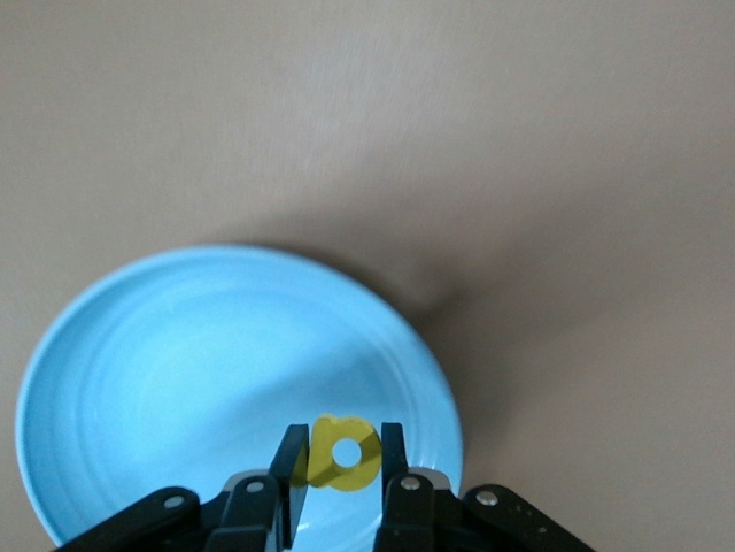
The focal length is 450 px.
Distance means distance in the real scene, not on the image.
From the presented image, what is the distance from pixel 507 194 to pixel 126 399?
0.197 m

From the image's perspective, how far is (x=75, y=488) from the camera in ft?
0.690

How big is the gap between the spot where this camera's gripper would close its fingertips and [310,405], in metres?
0.047

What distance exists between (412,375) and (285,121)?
0.399 feet

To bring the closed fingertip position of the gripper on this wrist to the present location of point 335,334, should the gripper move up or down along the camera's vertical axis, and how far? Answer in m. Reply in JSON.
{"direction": "up", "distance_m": 0.039}

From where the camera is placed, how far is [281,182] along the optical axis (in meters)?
0.192

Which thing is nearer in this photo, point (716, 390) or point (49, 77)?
point (49, 77)

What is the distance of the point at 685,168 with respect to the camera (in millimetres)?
189

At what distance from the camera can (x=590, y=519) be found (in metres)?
0.231

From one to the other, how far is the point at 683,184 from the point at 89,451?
0.973ft

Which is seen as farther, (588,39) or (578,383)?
(578,383)

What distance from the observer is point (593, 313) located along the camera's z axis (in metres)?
0.205

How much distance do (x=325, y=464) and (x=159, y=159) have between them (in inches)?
5.64

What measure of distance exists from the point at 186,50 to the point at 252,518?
0.175 meters

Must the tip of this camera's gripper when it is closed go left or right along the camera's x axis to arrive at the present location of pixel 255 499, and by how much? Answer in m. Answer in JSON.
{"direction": "left", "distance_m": 0.019}

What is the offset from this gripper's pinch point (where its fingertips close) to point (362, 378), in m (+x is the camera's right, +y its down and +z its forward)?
(0.006, -0.018, 0.039)

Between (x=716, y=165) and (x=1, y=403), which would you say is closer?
(x=716, y=165)

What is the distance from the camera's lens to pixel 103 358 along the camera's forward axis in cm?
20.1

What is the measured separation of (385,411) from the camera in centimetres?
20.7

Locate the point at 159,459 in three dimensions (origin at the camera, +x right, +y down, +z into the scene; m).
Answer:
(-0.103, 0.086, 0.215)

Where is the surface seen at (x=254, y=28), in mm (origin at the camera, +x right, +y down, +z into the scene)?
(-47, -102, 178)

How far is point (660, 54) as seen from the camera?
0.179m

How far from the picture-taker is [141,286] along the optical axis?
188mm

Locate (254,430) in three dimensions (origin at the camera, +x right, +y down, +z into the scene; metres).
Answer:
(-0.056, 0.071, 0.211)

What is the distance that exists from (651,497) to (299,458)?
7.75 inches
